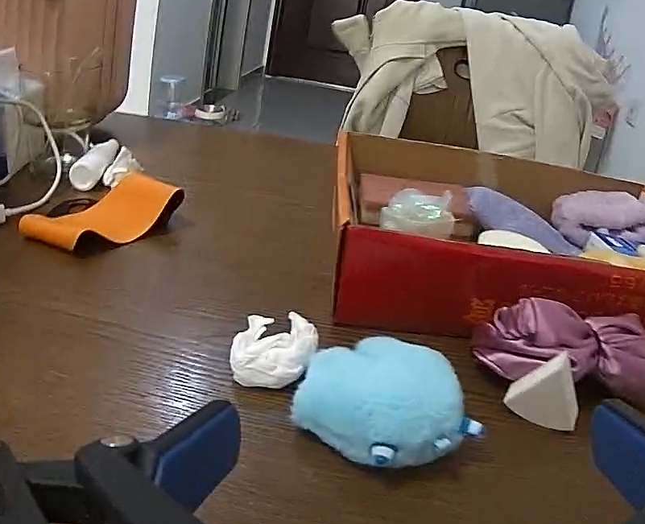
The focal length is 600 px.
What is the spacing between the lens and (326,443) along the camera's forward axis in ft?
0.954

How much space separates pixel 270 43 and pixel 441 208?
4.555 metres

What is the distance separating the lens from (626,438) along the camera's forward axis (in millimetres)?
112

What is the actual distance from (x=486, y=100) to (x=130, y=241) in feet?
2.977

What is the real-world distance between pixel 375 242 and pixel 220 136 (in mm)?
414

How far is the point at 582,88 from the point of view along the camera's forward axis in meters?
1.101

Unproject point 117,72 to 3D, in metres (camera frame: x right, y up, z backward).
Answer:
(-0.244, 0.217, -0.651)

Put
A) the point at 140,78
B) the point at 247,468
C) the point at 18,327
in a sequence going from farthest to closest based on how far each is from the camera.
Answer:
the point at 140,78 → the point at 18,327 → the point at 247,468

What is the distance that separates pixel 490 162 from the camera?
56.6 centimetres

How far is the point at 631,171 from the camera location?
1.717 metres

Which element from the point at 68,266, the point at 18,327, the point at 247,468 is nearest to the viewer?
the point at 247,468

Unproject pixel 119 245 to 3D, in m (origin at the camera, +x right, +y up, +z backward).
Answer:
(-0.156, 0.012, -0.443)

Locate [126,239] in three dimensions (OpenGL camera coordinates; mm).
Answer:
(-152, 17, -447)

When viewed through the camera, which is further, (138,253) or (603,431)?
(138,253)

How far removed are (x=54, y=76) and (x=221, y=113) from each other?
276.6 cm

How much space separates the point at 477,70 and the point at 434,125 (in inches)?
5.67

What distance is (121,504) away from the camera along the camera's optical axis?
0.078 meters

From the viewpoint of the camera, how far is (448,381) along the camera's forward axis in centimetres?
29.4

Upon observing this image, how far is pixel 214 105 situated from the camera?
3607 millimetres

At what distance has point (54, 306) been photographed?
1.187 ft

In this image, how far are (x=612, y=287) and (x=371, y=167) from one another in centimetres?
27.9

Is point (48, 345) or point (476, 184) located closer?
point (48, 345)

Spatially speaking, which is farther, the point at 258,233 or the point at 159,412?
the point at 258,233
